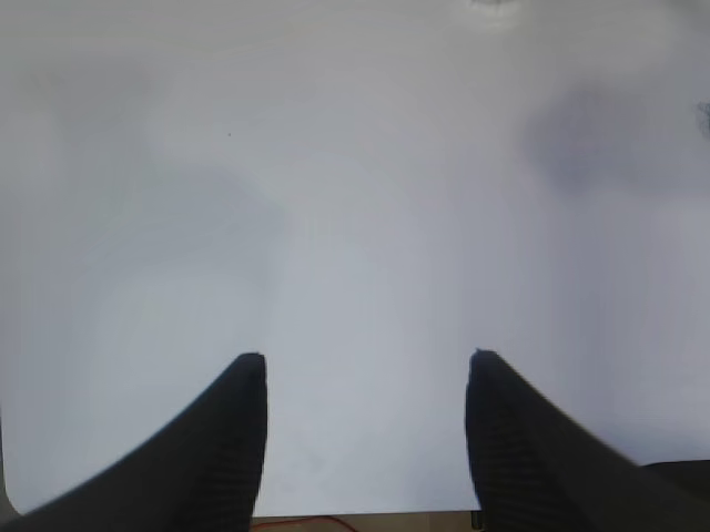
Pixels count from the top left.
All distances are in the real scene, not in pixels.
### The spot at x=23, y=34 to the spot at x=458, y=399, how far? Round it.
42 centimeters

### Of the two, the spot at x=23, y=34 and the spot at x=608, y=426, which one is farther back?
the spot at x=23, y=34

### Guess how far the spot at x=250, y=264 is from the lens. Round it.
38 centimeters

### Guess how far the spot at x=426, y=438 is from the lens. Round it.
35 centimeters

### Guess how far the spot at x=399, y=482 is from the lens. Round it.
36 centimeters

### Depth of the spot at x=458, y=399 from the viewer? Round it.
35 centimeters

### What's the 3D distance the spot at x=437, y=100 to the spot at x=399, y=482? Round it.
25 centimeters

